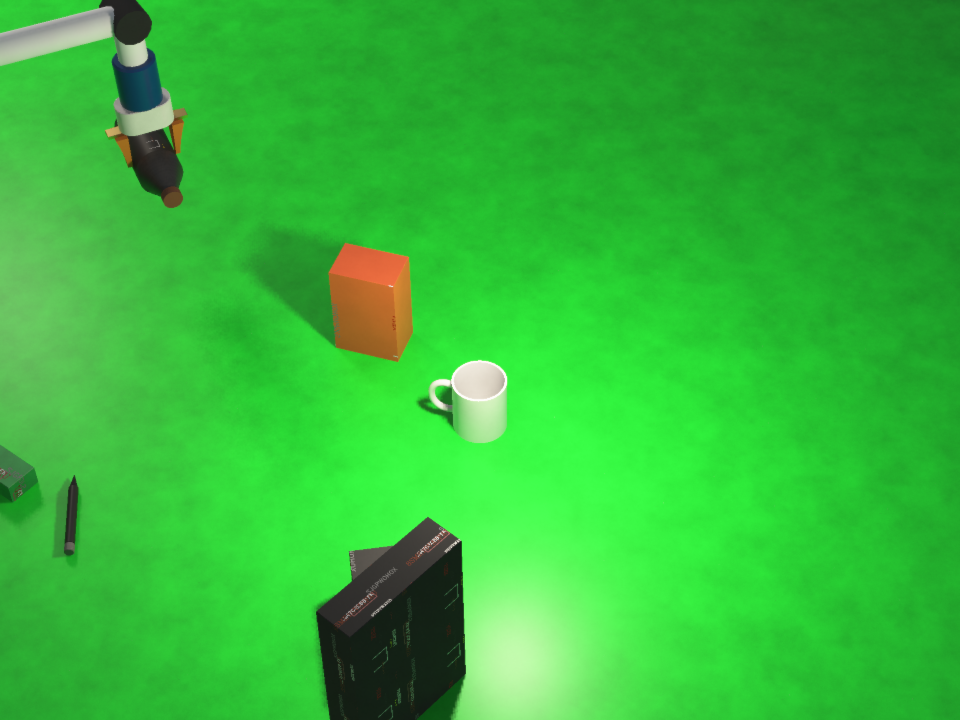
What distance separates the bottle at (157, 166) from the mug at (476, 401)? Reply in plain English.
The bottle at (157, 166) and the mug at (476, 401) are 2.0ft apart.
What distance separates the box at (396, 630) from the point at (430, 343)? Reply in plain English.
The box at (396, 630) and the point at (430, 343) are 2.4ft apart.
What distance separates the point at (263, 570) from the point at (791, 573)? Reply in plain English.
The point at (263, 570) and the point at (791, 573) are 2.4ft apart.
